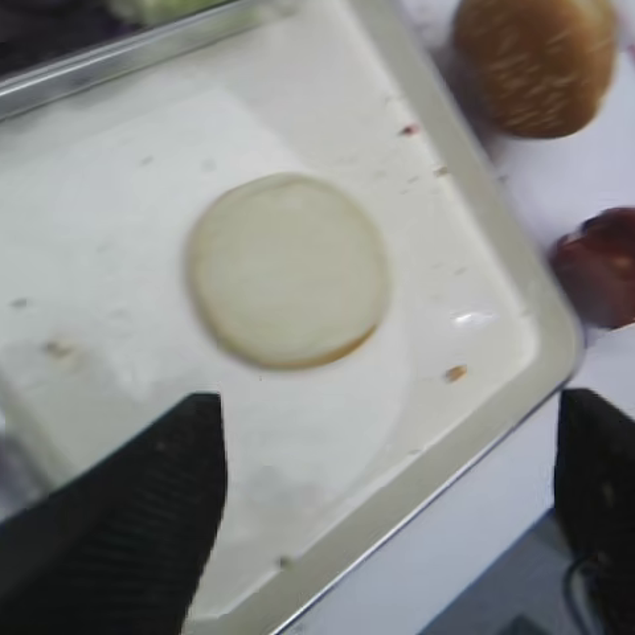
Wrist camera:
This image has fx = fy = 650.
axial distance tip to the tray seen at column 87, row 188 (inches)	7
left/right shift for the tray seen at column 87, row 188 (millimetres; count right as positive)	-124
